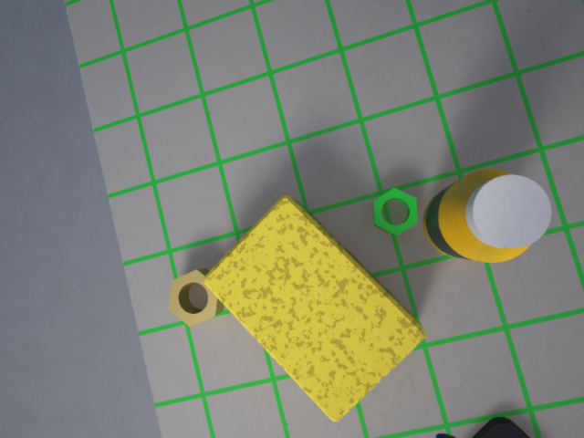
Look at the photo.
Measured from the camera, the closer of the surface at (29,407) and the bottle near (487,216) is the bottle near (487,216).
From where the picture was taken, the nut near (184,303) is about 293mm away.
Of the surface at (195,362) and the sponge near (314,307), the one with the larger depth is the surface at (195,362).
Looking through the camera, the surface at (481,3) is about 281mm away.
